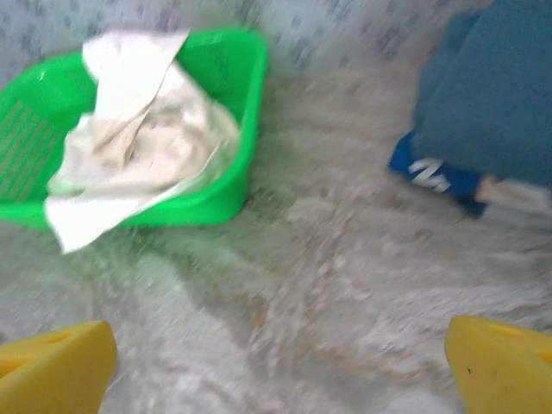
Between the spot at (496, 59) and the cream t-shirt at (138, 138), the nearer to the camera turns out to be the spot at (496, 59).
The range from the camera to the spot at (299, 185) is 39.1 cm.
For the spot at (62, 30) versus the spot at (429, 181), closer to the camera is the spot at (429, 181).
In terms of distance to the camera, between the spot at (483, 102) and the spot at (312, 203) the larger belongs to the spot at (312, 203).
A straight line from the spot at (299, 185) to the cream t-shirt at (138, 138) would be 21.3 cm long.
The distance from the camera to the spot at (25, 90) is 47.0 cm.
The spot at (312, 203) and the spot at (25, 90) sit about 43.6 cm from each other.
